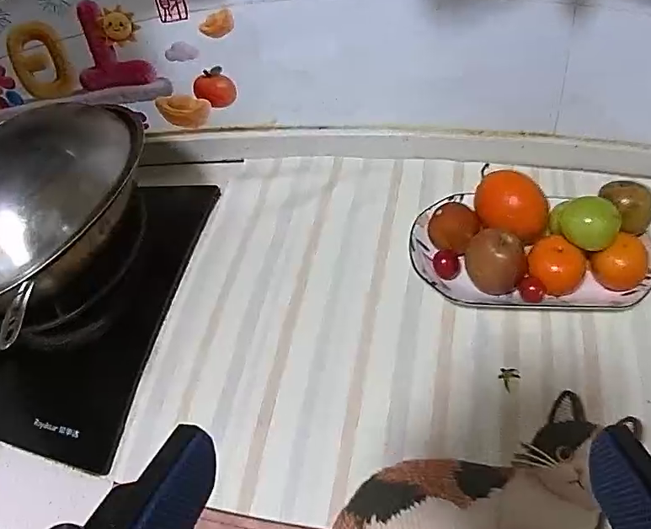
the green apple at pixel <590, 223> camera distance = 44 cm
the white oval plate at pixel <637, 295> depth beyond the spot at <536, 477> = 8 cm
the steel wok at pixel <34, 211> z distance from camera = 46 cm
